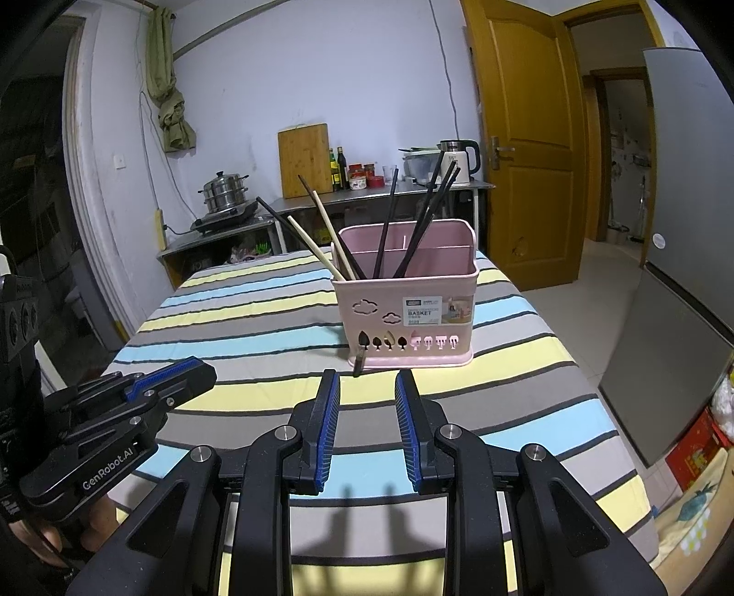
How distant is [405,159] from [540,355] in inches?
59.57

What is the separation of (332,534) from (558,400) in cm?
24.2

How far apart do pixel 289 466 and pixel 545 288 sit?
6.782ft

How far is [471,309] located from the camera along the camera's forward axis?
0.268 m

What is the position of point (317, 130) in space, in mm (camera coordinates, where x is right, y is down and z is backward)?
(-279, -1041, -1414)

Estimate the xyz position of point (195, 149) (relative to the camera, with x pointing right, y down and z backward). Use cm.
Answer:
(-112.5, -105.0, -140.3)

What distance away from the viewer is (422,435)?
3.04 inches

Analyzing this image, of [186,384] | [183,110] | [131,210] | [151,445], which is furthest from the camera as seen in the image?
[183,110]

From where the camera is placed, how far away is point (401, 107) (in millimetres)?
1397

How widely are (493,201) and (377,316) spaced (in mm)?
1413

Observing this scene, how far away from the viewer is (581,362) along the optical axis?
108.5 cm

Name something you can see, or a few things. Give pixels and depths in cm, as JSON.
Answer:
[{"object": "pink utensil basket", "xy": [405, 301], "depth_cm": 27.3}]

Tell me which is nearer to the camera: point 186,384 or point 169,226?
point 186,384

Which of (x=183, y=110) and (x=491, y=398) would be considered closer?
(x=491, y=398)

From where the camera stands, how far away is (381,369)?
12.44 inches

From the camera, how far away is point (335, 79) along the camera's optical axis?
1286mm

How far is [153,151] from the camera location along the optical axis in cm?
112.9

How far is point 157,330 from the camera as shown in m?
0.466
